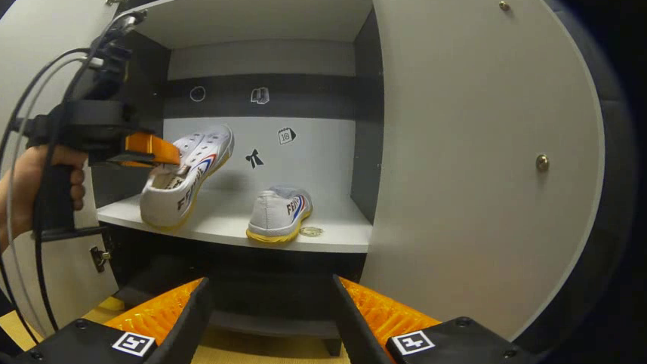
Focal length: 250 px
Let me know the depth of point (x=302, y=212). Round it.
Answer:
about 36 cm
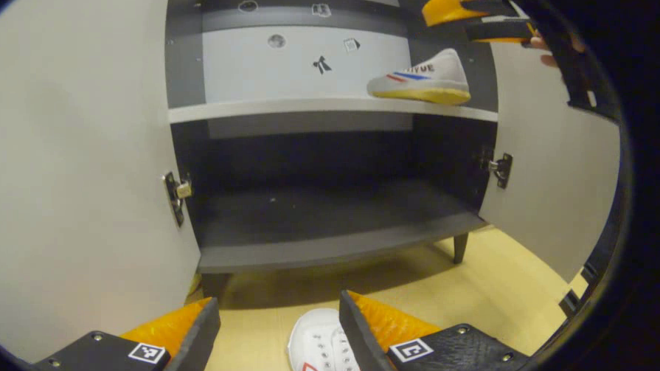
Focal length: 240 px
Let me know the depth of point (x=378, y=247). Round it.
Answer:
about 33 cm
